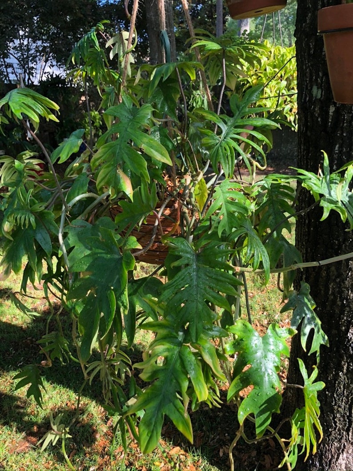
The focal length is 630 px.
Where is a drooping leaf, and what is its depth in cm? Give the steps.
Location: (98, 279)
Opposite edges: (87, 359), (97, 226)
Span in pixels = sqrt((97 - 87)^2 + (359 - 226)^2) = 133 px
Physical span ≈ 33.2 cm
Distance from the camera = focal length * physical span / span in pixels = 630 * 33.2 / 133 = 157.3 cm
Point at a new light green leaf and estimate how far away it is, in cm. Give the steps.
Location: (257, 370)
Opposite edges: (250, 324), (257, 436)
Span in pixels = sqrt((257 - 250)^2 + (436 - 324)^2) = 112 px
Physical span ≈ 28.5 cm
Distance from the camera = focal length * physical span / span in pixels = 630 * 28.5 / 112 = 160.3 cm
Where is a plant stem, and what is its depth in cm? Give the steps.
Location: (48, 161)
Opposite edges: (24, 120), (68, 209)
Span in pixels = sqrt((68 - 24)^2 + (209 - 120)^2) = 99 px
Physical span ≈ 27.1 cm
Distance from the camera = focal length * physical span / span in pixels = 630 * 27.1 / 99 = 172.5 cm
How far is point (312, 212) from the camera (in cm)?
206.9
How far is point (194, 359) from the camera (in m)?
1.559
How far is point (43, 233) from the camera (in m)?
1.781
